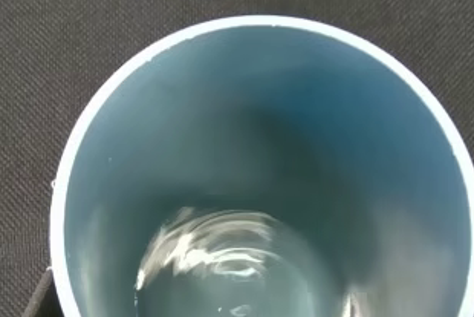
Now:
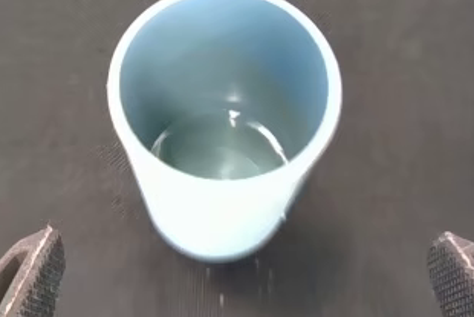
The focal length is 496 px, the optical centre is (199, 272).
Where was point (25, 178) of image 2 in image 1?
out of view
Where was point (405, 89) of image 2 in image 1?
out of view
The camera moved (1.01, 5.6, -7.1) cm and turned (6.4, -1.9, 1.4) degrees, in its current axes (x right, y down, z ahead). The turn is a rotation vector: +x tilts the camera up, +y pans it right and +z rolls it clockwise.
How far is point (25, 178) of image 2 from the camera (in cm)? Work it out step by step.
In image 1: out of view, so can't triangulate
Depth ≈ 26.1 cm
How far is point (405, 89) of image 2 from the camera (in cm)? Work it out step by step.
In image 1: out of view, so can't triangulate
Depth ≈ 27.0 cm
